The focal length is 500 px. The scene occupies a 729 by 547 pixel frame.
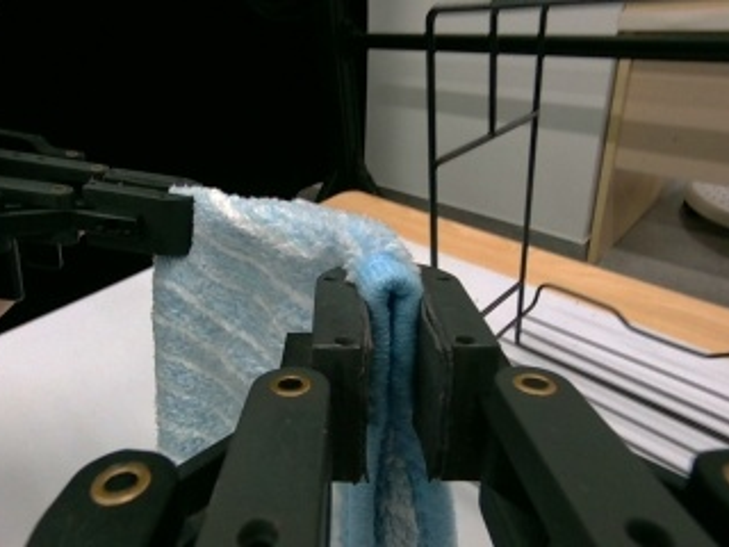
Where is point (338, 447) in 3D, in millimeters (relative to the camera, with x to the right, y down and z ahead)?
(-4, 28, 78)

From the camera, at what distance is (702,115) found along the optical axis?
1219mm

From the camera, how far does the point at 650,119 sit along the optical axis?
1300 mm

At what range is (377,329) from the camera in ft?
0.307

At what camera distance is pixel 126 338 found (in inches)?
18.40

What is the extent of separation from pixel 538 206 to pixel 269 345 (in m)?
1.510

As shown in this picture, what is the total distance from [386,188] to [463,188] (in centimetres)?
30.5

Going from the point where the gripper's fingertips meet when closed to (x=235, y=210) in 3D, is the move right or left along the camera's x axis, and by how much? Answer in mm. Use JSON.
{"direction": "left", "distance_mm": 51}

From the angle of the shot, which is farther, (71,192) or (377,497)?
(71,192)

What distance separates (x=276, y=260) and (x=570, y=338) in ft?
1.052

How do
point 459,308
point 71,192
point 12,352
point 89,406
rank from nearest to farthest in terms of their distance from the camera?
point 459,308
point 71,192
point 89,406
point 12,352

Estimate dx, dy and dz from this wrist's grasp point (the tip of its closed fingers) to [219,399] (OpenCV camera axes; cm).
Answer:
(-6.2, 4.5, 8.4)

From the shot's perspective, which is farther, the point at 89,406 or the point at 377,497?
the point at 89,406

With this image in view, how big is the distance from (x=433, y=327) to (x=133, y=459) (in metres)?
0.050

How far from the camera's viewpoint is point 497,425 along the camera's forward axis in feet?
0.226

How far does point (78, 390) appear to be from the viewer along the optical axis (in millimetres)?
411

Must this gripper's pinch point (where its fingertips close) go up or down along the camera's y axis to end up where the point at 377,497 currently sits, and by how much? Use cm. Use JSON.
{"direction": "down", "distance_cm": 3.7}

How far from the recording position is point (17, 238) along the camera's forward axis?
0.546 feet

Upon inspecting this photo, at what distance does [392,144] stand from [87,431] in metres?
1.556

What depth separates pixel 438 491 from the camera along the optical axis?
0.098m

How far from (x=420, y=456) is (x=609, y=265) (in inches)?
65.11

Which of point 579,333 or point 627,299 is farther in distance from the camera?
point 627,299

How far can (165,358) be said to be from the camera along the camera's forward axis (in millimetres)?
202

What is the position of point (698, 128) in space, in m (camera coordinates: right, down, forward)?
(0.812, -0.353, 1.237)

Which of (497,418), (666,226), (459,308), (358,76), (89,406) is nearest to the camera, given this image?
(497,418)

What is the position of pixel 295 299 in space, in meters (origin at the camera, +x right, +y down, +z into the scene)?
(-0.024, 0.009, 0.170)

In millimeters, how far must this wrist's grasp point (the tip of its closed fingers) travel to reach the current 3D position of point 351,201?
646
